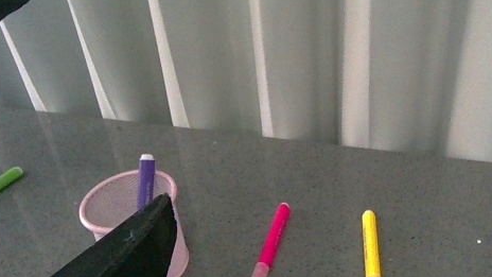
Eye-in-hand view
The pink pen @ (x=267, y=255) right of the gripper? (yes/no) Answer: No
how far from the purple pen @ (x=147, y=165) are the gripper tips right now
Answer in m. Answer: About 0.346 m straight-line.
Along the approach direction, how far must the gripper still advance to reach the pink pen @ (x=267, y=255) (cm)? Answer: 24.8 cm or so.
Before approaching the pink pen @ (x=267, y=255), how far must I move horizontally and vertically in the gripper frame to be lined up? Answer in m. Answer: You'd move 0.051 m left and 0.296 m down.
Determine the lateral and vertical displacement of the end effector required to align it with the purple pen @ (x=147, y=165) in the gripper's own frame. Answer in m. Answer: Move 0.162 m left and 0.176 m down.
